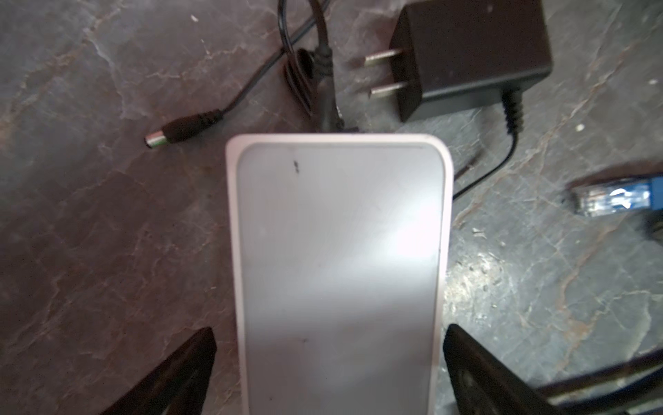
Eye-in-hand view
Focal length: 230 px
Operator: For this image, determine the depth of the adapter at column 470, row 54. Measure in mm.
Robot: 85 millimeters
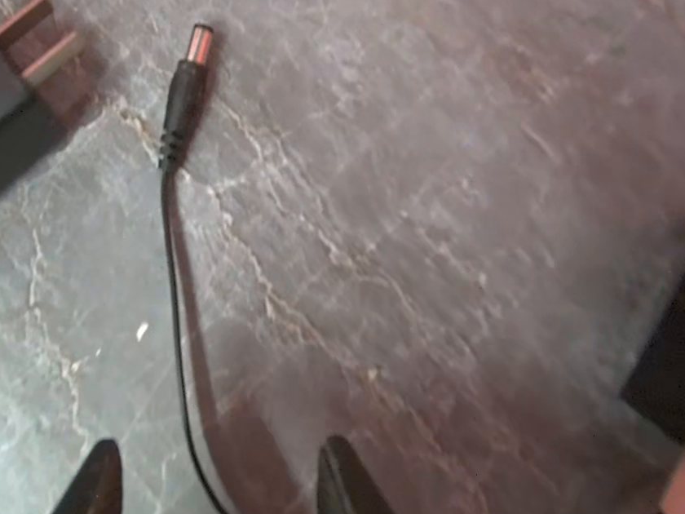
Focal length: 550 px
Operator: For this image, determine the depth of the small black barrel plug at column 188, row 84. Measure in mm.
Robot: 127 millimeters
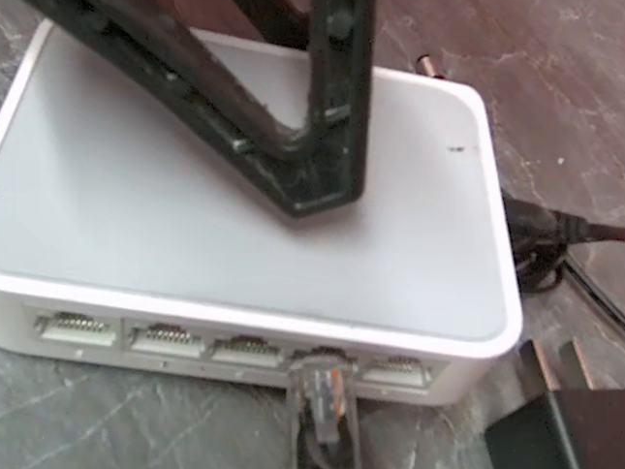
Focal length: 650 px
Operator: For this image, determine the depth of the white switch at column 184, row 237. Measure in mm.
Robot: 119 millimeters
